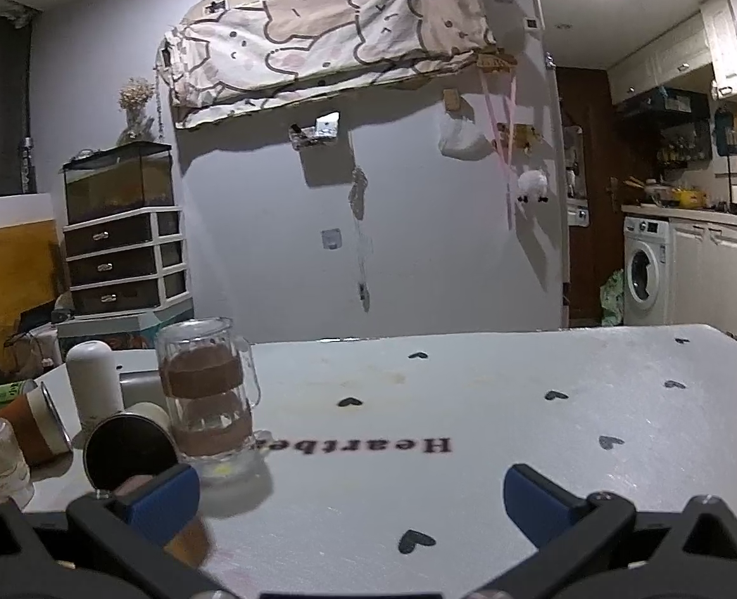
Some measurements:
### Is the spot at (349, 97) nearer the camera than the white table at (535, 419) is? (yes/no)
no

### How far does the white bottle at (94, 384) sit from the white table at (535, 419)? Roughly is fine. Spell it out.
forty-eight centimetres

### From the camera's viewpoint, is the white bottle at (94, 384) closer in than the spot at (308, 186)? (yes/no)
yes

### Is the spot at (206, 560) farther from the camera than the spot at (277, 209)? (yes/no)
no

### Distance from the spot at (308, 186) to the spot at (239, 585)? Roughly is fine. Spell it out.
one hundred twenty centimetres

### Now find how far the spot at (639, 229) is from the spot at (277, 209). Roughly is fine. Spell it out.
two hundred forty-six centimetres

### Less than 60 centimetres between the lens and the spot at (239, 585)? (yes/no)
yes

